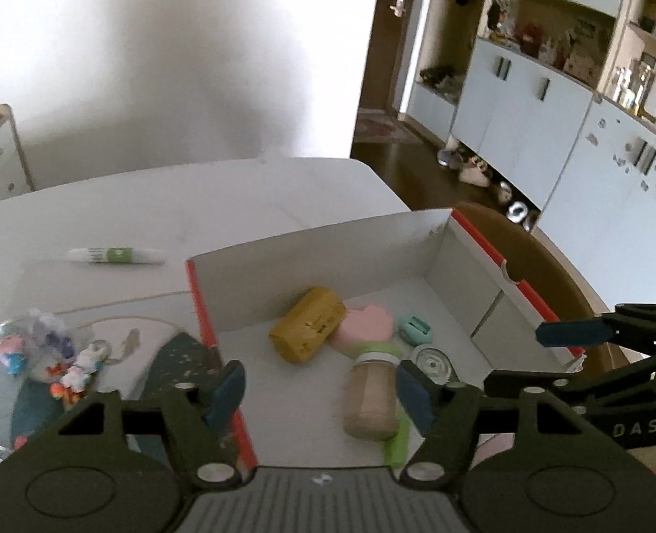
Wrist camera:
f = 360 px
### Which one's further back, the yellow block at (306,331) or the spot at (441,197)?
spot at (441,197)

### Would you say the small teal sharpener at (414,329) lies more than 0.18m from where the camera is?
yes

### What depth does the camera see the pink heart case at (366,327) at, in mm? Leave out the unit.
344

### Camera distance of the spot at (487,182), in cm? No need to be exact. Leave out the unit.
220

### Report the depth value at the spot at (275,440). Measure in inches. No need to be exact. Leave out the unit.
11

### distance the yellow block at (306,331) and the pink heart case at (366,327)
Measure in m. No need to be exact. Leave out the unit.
0.06

